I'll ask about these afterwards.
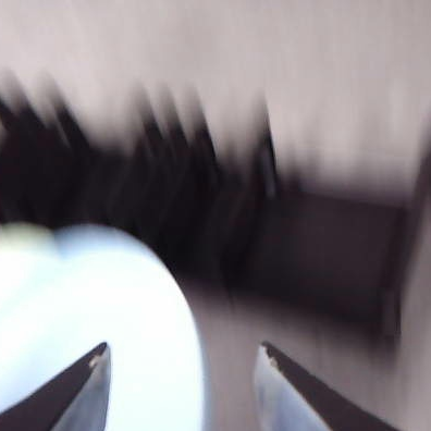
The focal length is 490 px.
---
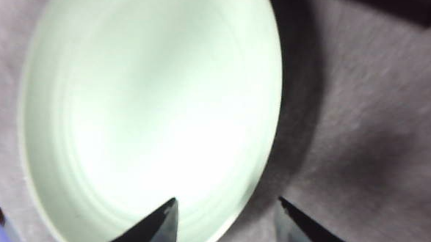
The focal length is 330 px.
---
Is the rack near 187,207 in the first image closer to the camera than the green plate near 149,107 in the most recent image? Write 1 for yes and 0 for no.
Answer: 0
